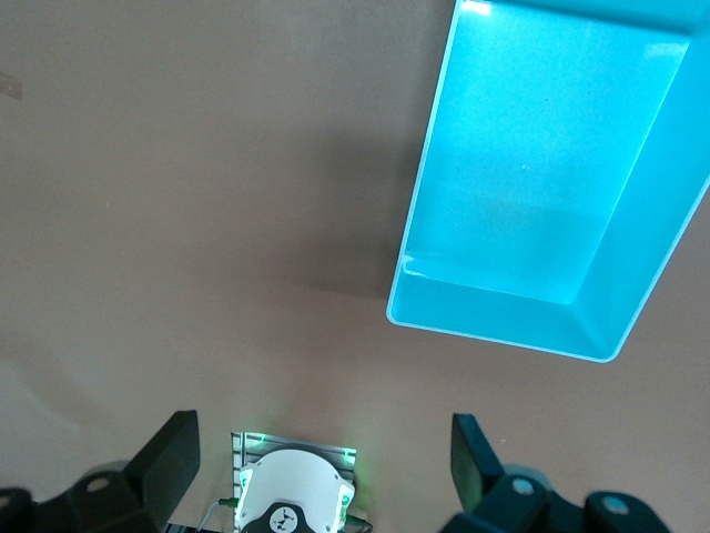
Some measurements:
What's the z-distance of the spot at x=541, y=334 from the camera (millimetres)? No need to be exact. 459mm
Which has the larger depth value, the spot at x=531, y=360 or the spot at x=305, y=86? the spot at x=531, y=360
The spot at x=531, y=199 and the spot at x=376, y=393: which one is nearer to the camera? the spot at x=531, y=199
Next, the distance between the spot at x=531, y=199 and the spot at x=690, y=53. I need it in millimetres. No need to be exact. 186mm
